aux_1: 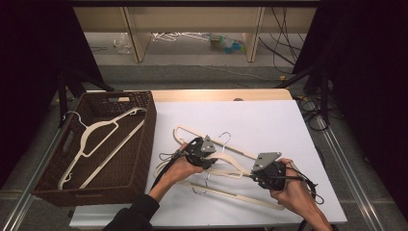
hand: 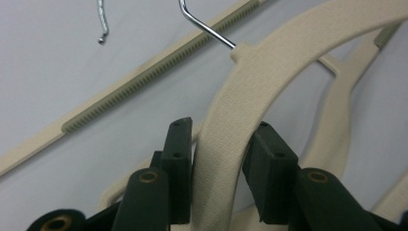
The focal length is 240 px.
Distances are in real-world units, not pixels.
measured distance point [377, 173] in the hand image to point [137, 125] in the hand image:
13.1 cm
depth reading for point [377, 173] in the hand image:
12.0 cm
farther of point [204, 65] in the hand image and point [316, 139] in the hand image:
point [204, 65] in the hand image
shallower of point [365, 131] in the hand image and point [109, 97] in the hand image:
point [365, 131] in the hand image
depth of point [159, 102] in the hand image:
15.2 cm
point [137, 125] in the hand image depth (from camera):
14.7 cm
